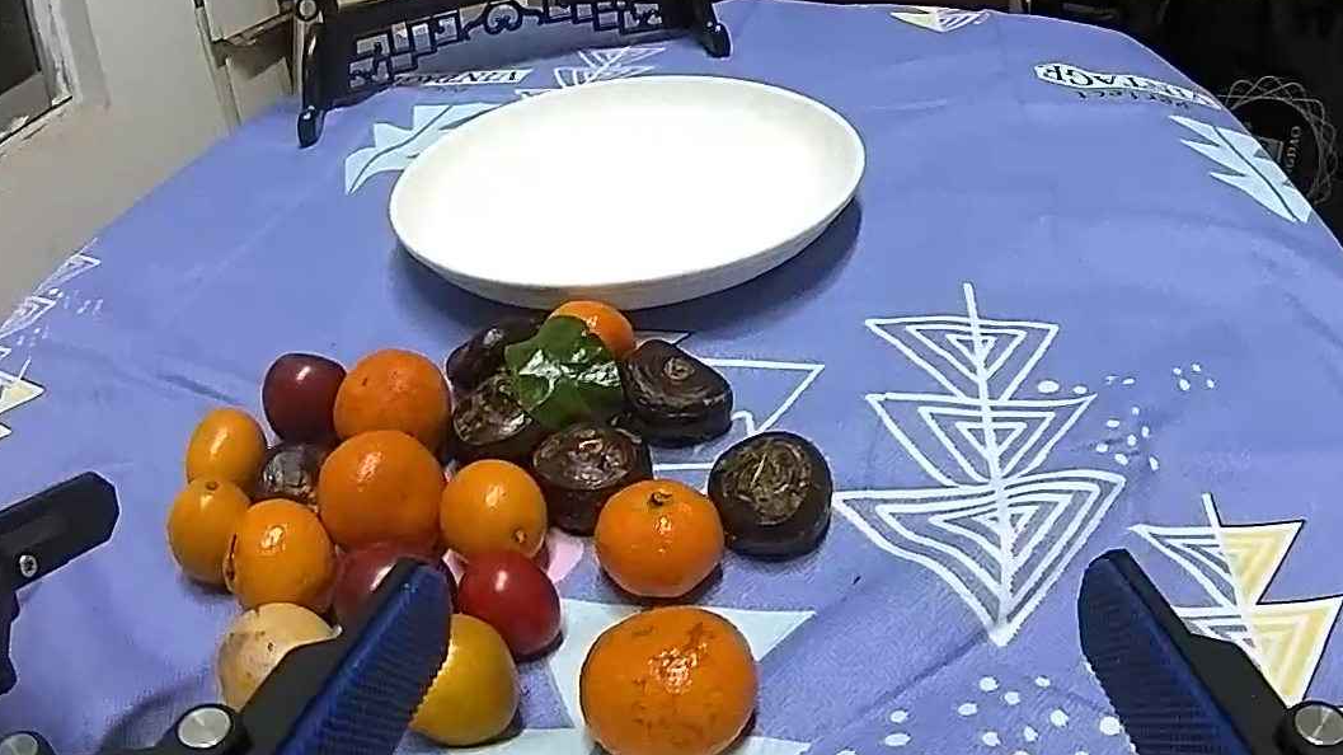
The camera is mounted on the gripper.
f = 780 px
**Question:** Suppose the robot is aiming for the dark brown fruit at (x=766, y=487) but is positioned above the green leaf by mistake. To fix this, should it move right or left?
**Answer:** Right.

**Question:** An arrow in the image starts at the dark brown fruit at (x=766, y=487) and ends at the green leaf. Ignoring vertical movement, which way does it point, left or right?
**Answer:** Left.

**Question:** Which side of centre would the blue patterned cloth at (x=1070, y=332) appear on in a copy of this photo wrongly mirrored left-to-right once, left or right?
**Answer:** Left.

**Question:** For a grab at the centre of this view, which way would the grab be too far relative to the blue patterned cloth at (x=1070, y=332), right or left?
**Answer:** Left.

**Question:** Viewing this photo on a small screen that starts at the top and scrolls down, which of the dark brown fruit at (x=766, y=487) or the green leaf comes into view first?
**Answer:** The green leaf.

